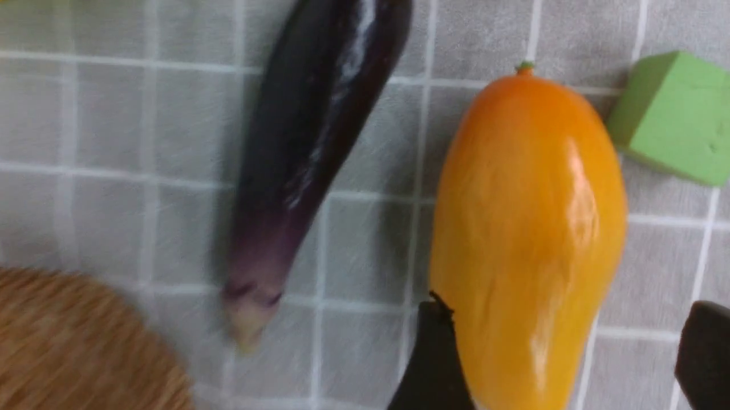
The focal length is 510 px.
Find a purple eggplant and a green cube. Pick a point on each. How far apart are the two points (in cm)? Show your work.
Purple eggplant: pixel (313, 143), depth ≈ 17.4 cm
Green cube: pixel (673, 114), depth ≈ 15.8 cm
Offset across the image ≈ 11.2 cm
Depth offset = 17.4 - 15.8 = 1.6 cm
Straight-line distance = sqrt(offset across the image^2 + depth offset^2) = sqrt(11.2^2 + 1.6^2) = 11.3 cm
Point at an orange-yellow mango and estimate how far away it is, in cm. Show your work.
Location: (530, 227)
Edge pixels: (433, 231), (623, 247)
Span in pixels = sqrt((623 - 433)^2 + (247 - 231)^2) = 191 px
Actual span ≈ 5.6 cm
Distance = focal length * actual span / span in pixels = 510 * 5.6 / 191 = 15.0 cm
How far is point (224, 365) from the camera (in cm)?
22.5
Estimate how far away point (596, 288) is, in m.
0.150
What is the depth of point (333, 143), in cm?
17.6
